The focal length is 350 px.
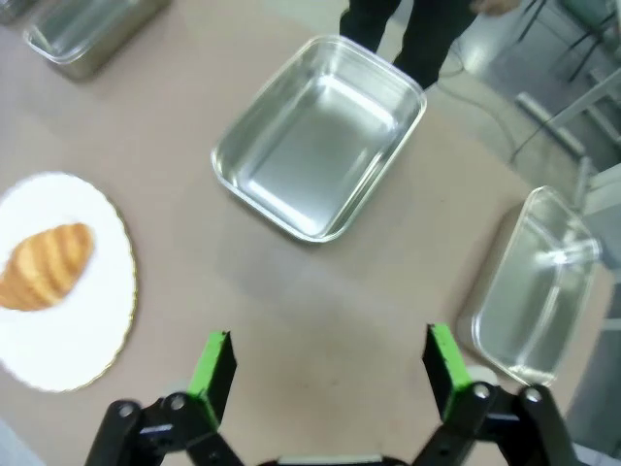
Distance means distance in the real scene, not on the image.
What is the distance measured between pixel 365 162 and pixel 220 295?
0.617 feet

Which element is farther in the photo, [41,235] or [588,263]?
[588,263]

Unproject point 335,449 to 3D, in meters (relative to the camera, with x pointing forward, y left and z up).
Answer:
(0.292, -0.023, -0.199)

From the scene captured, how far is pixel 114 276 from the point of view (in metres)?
0.286

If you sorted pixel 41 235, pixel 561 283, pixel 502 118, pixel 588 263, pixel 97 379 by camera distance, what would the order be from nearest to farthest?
pixel 41 235 → pixel 97 379 → pixel 588 263 → pixel 561 283 → pixel 502 118

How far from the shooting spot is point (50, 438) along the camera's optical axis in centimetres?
25.8

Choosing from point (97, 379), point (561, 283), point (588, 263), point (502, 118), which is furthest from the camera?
point (502, 118)

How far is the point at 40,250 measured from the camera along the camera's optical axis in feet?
0.821

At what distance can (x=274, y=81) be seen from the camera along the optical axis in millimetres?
286

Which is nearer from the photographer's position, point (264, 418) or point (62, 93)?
point (264, 418)

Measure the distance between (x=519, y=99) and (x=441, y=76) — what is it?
0.437 meters

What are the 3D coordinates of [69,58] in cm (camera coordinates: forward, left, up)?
(27.5, 25.9, 19.4)

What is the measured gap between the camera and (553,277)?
34.6 cm

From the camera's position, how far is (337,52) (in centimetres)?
31.1

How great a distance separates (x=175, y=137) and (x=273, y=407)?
278mm

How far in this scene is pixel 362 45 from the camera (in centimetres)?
101.9

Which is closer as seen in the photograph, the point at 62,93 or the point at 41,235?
the point at 41,235

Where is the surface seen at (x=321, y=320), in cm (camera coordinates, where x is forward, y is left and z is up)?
(31.2, -1.0, -7.3)

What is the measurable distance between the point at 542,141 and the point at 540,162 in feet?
0.439

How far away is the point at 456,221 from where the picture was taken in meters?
0.342

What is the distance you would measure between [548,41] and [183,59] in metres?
2.356

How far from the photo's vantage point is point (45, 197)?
289mm

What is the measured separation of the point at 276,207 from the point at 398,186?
12.4 cm
